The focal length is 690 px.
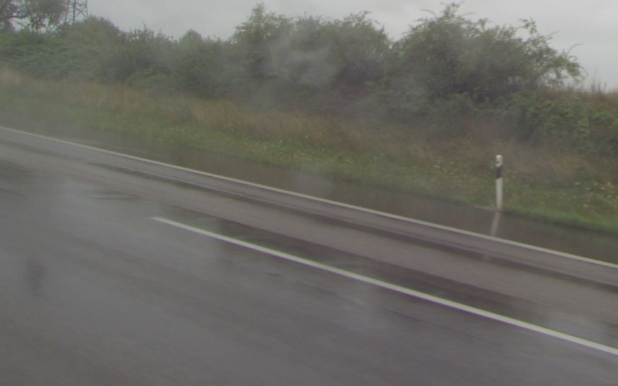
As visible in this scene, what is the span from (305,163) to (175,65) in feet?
48.0

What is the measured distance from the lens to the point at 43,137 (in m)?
18.1

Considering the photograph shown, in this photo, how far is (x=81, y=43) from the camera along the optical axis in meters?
38.7

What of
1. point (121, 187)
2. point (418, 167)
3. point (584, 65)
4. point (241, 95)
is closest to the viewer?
point (121, 187)

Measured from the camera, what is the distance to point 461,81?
21218 millimetres

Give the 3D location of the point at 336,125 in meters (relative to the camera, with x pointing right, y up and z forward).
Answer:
(0.94, 2.13, 23.17)

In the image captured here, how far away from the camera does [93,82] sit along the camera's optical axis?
33023 mm

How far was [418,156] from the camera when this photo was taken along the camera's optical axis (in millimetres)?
19186

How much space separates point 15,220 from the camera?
801 cm

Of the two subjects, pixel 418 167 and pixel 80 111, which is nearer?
pixel 418 167

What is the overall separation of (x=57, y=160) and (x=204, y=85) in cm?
1512

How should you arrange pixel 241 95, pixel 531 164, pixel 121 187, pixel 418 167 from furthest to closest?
pixel 241 95, pixel 418 167, pixel 531 164, pixel 121 187

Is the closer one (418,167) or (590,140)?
(590,140)

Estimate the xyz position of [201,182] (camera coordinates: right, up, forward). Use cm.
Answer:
(-179, 20, 1261)

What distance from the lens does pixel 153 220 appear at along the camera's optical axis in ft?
28.0

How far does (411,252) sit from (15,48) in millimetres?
33930

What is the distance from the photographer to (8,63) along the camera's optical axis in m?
36.3

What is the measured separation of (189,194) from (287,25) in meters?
18.8

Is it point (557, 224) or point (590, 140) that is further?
point (590, 140)

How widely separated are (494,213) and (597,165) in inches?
127

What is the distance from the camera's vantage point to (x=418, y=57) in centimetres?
2409

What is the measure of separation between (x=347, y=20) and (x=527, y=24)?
7586 mm

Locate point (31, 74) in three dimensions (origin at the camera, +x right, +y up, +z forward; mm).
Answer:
(-12650, 5412, 35030)
